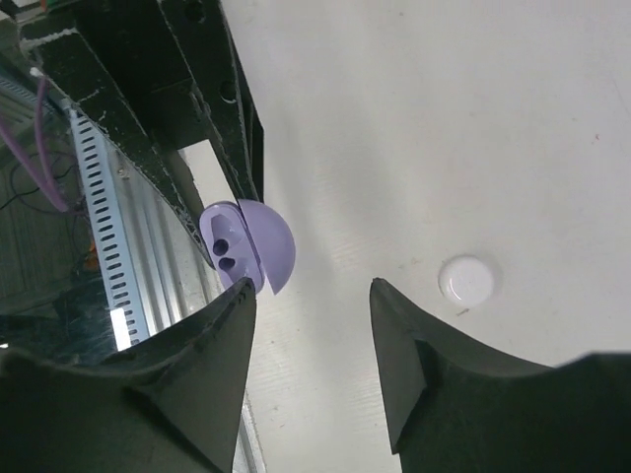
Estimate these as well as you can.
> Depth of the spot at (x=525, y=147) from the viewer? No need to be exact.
That's 0.38 m.
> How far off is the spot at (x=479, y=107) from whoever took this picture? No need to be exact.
I'd estimate 0.39 m.
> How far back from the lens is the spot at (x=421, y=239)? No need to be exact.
About 0.38 m.
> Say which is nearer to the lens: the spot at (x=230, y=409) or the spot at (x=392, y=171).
The spot at (x=230, y=409) is closer to the camera.
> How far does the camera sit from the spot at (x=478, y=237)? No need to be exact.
Somewhere near 0.38 m.
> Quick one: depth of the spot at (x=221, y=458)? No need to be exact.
0.09 m.
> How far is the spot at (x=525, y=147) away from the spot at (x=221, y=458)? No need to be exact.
The distance is about 0.40 m.
